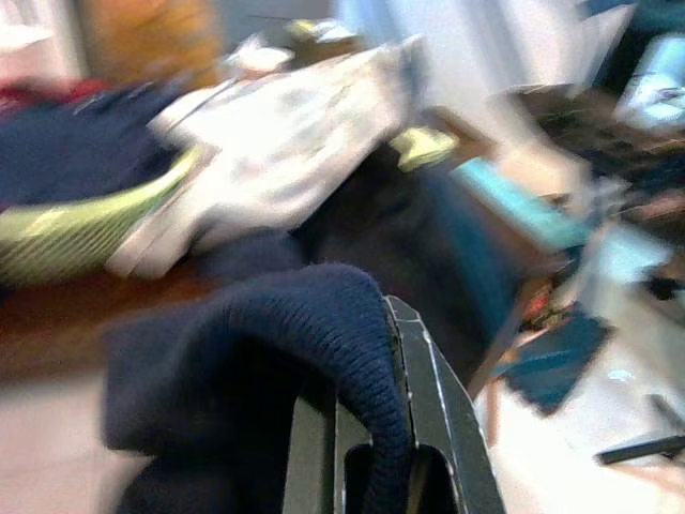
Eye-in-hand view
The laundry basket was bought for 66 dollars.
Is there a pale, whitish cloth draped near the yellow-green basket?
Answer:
Yes, there is.
How much distance separates the camera from the dark navy knit garment at (x=268, y=352)?
Answer:
7.8 centimeters
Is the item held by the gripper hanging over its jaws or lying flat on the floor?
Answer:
It is draped and bunched up in the gripper's jaws.
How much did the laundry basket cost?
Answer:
66 dollars
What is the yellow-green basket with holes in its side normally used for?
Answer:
It is normally used for holding or carrying things such as laundry.
